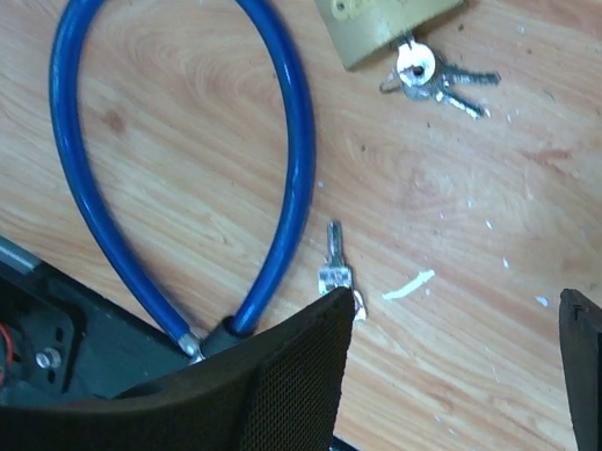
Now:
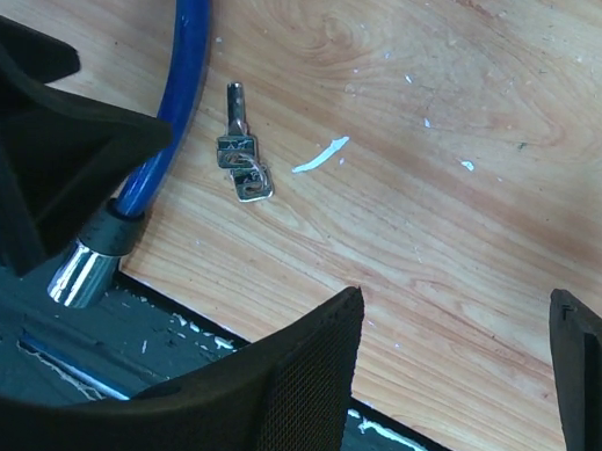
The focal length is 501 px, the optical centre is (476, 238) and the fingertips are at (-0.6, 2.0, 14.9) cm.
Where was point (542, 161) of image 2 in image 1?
out of view
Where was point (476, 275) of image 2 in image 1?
[549, 396]
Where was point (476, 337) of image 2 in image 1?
[548, 450]
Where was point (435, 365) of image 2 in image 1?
out of view
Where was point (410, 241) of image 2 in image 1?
[488, 363]
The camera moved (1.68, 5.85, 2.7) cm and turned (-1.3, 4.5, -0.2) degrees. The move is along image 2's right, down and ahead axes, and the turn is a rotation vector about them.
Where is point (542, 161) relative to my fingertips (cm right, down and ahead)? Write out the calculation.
Same point in image 1: out of view, so can't triangulate
Depth by eye ≈ 22.0 cm
Right of the camera = (x - centre x) · depth / focal length = (542 - 476) · 22.0 / 501 = 2.9 cm
Down from the camera = (y - centre y) · depth / focal length = (161 - 238) · 22.0 / 501 = -3.4 cm
Offset = (right, down, depth) - fingertips = (2.9, -3.4, 22.0) - (-0.6, 2.0, 14.9) = (3.5, -5.4, 7.1) cm
Between the fingers? no
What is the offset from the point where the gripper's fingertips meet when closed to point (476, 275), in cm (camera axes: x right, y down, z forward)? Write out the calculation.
Same point in image 1: (549, 396)
Lens distortion: small
Corrected for the turn = (549, 396) rotated by (1.3, -4.5, 0.2) degrees = (508, 383)
Disparity in y = 383 - 275 = 108 px
Pixels from centre = 383 - 238 = 145 px
Depth = (focal length · move down - pixels from centre · move ahead) / disparity = (501 · 5.85 - 145 · 2.7) / 108 = (2930.85 - 391.5) / 108 = 2539.35 / 108 = 23.5 cm
Right of the camera = (x - centre x) · depth / focal length = (476 - 476) · 23.5 / 501 = 0.0 cm
Down from the camera = (y - centre y) · depth / focal length = (275 - 238) · 23.5 / 501 = 1.7 cm
Offset = (right, down, depth) - fingertips = (0.0, 1.7, 23.5) - (-0.6, 2.0, 14.9) = (0.6, -0.3, 8.6) cm
Between the fingers? no
